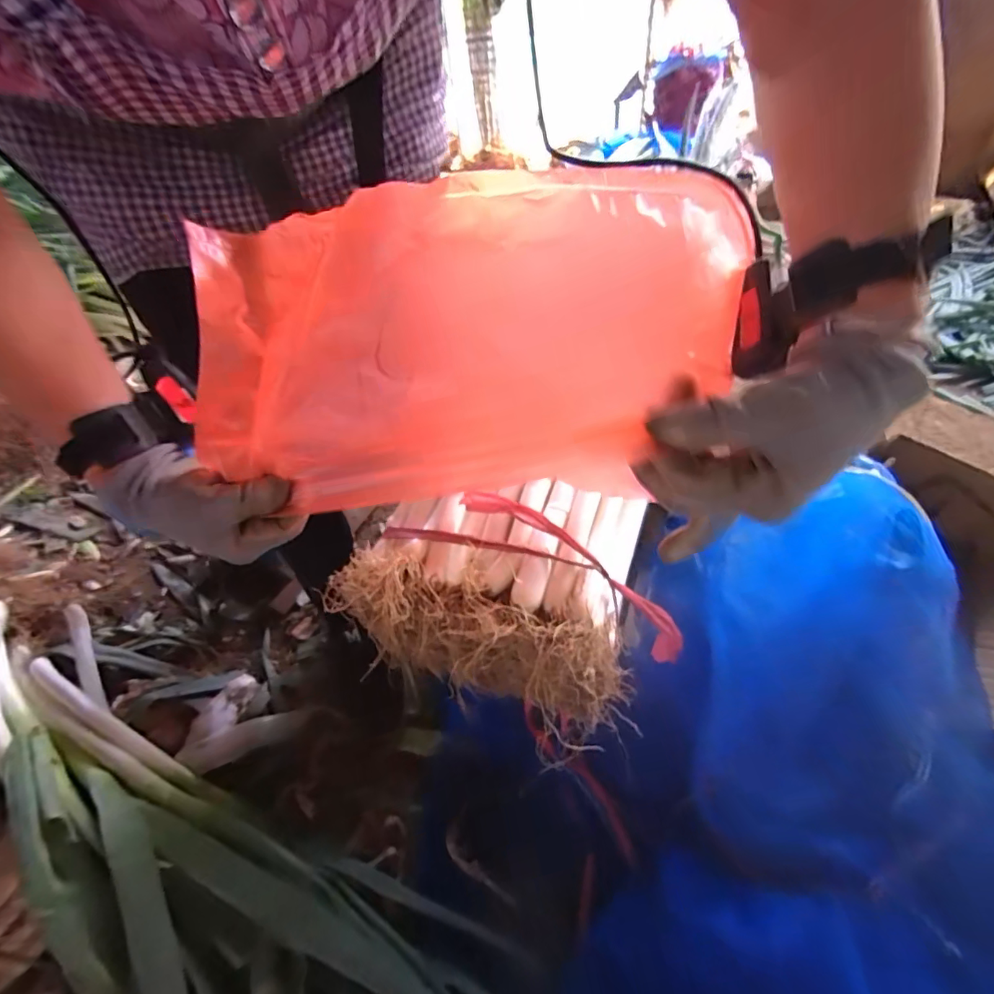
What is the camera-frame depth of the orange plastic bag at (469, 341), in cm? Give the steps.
Opposite edges: (200, 355), (738, 321)
True span across the view ≈ 34.0 cm
Span in pixels = √((738 − 200)² + (355 − 321)²) = 539 px
Focal length ≈ 480 px
Distance from the camera = focal length × true span / span in pixels = 480 × 34.0 / 539 = 30.3 cm
